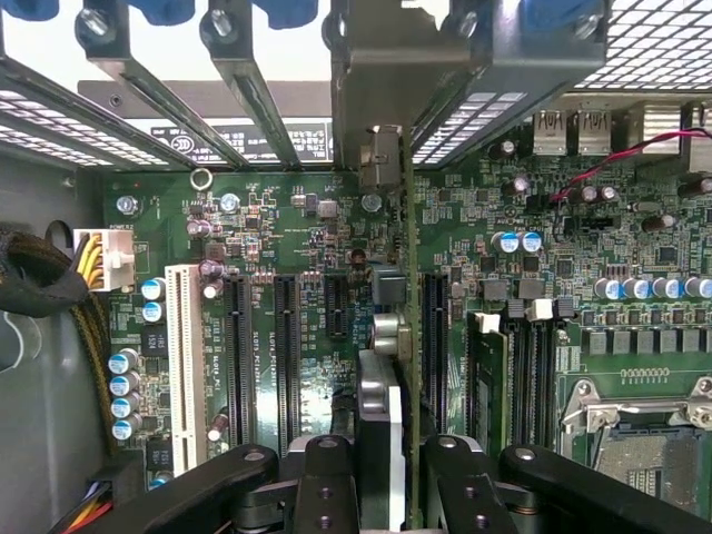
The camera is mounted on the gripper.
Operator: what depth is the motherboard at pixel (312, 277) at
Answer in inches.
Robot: That's 7.2in.
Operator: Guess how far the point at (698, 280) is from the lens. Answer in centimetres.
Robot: 18.5cm.
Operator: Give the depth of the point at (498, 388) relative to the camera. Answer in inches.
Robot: About 6.3in.
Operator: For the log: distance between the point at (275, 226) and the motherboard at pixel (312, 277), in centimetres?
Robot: Estimated: 2.6cm.
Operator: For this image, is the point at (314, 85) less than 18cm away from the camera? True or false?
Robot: True
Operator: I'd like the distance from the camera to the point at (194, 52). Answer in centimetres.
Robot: I'd say 7.6cm.
